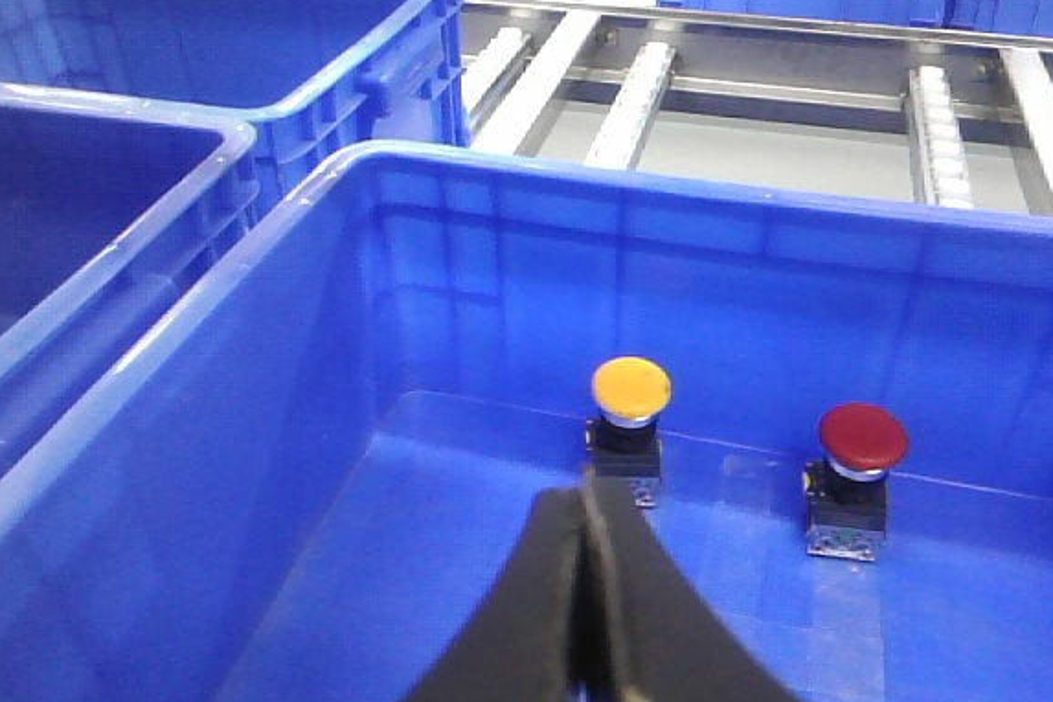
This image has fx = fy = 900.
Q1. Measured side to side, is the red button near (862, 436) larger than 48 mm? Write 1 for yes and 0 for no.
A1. 0

